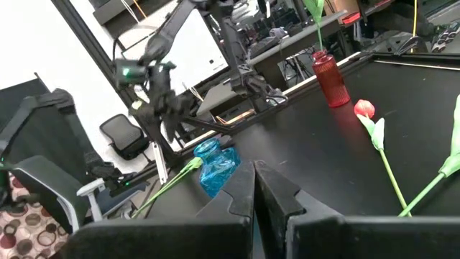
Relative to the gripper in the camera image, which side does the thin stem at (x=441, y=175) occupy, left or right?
Right.

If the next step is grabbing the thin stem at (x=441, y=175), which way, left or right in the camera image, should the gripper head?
Right.

